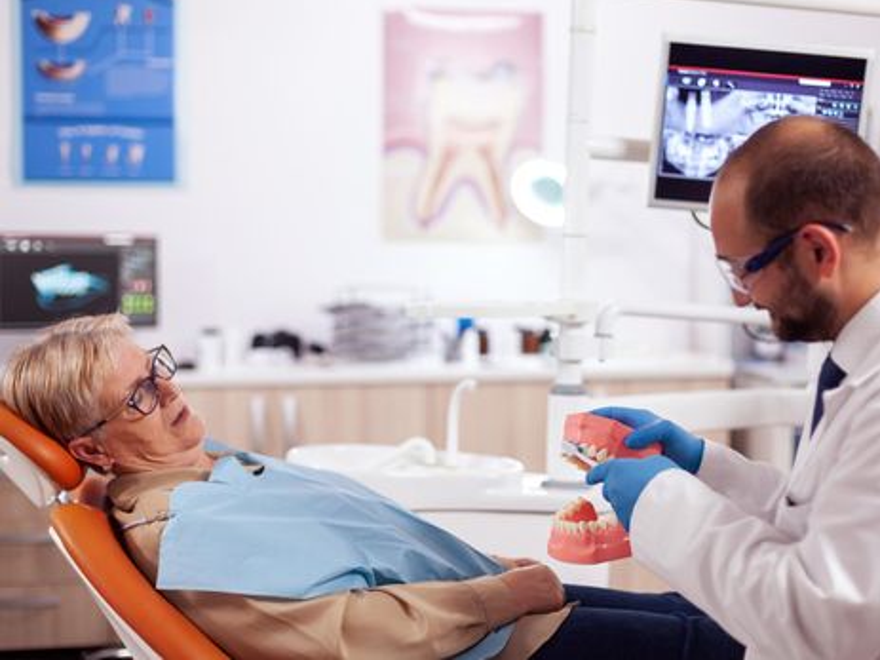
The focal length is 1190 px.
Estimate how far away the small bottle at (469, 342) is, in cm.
379.7
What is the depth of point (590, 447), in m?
1.680
